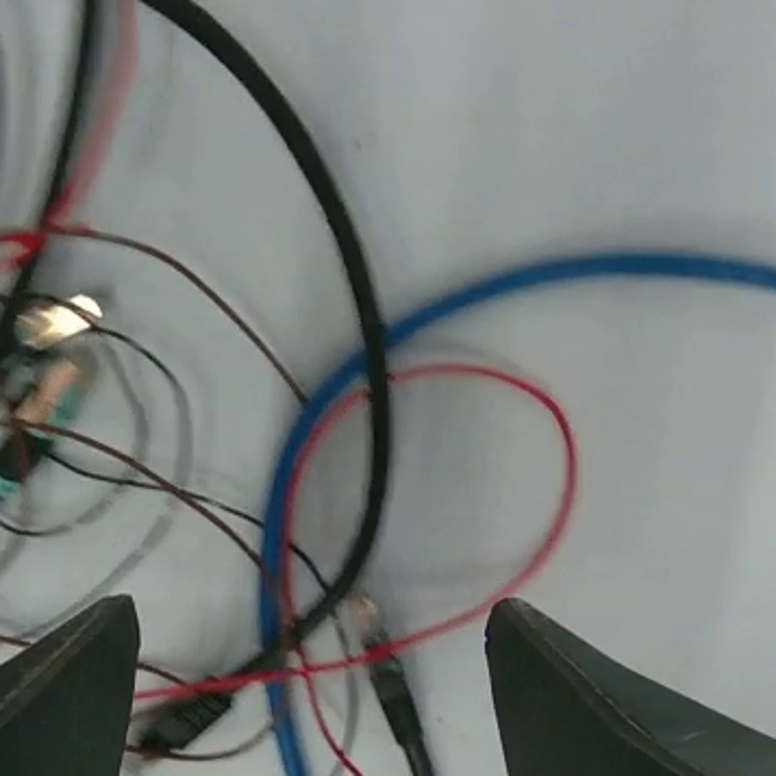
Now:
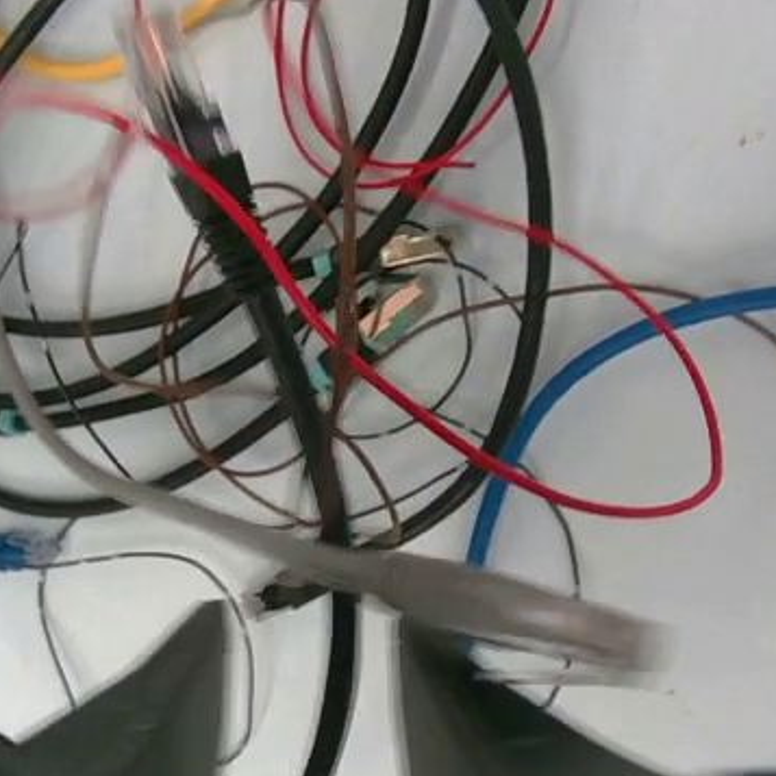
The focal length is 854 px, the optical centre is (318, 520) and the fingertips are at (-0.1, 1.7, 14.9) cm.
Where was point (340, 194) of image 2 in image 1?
out of view
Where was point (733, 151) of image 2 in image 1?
[352, 156]
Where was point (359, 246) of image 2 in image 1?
out of view
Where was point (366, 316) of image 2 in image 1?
[25, 403]
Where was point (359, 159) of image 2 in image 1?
out of view
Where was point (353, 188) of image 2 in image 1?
out of view
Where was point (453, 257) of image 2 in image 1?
[97, 326]
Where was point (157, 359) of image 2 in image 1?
out of view
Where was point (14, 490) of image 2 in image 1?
out of view
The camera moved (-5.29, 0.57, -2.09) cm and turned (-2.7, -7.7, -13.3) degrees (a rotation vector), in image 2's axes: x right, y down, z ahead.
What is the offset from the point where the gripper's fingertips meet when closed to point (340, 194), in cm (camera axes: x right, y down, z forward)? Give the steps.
Match in image 1: out of view, so can't triangulate
Estimated depth ~ 24.9 cm
Right of the camera = (x - centre x) * depth / focal length = (340 - 318) * 24.9 / 854 = 0.6 cm
Down from the camera = (y - centre y) * depth / focal length = (194 - 520) * 24.9 / 854 = -9.5 cm
Offset = (right, down, depth) - fingertips = (0.6, -9.5, 24.9) - (-0.1, 1.7, 14.9) = (0.7, -11.2, 10.0) cm
Would the fingertips close on that exact spot? no
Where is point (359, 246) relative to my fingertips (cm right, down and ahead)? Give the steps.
Match in image 1: out of view, so can't triangulate
Estimated depth ~ 24.6 cm
Right of the camera = (x - centre x) * depth / focal length = (359 - 318) * 24.6 / 854 = 1.2 cm
Down from the camera = (y - centre y) * depth / focal length = (246 - 520) * 24.6 / 854 = -7.9 cm
Offset = (right, down, depth) - fingertips = (1.2, -7.9, 24.6) - (-0.1, 1.7, 14.9) = (1.3, -9.6, 9.7) cm
Would the fingertips close on that exact spot? no
